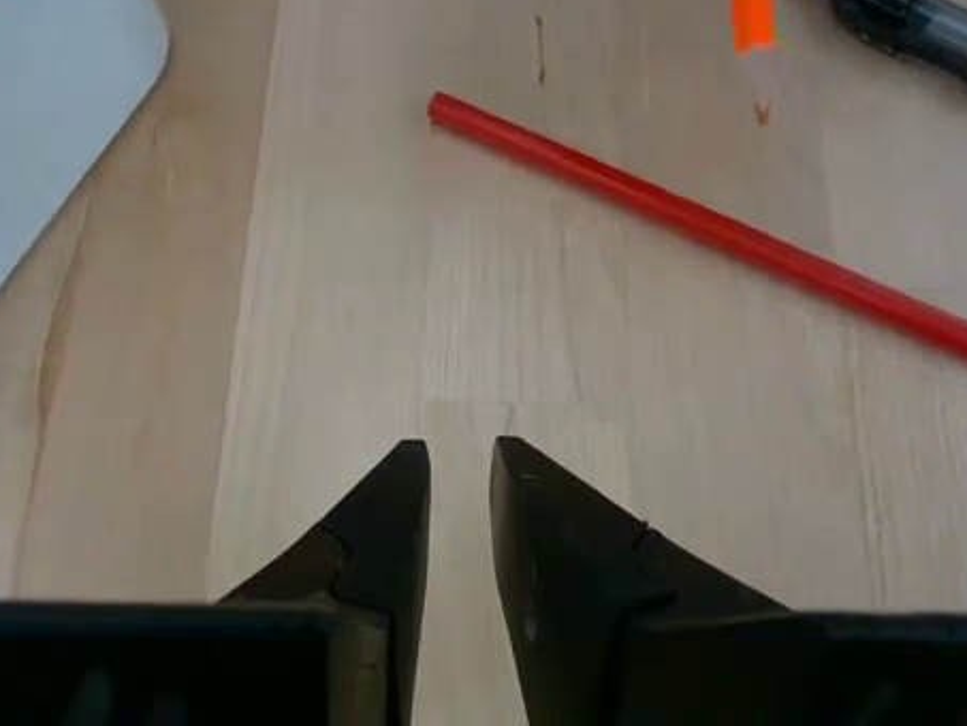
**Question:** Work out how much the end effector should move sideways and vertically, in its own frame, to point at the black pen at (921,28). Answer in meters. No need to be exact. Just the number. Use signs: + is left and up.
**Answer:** [-0.11, 0.07]

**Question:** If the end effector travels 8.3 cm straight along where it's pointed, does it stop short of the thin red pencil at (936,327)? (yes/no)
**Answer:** No.

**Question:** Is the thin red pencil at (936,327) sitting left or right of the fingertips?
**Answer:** right

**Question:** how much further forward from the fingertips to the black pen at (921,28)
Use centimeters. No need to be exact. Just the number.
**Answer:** 8

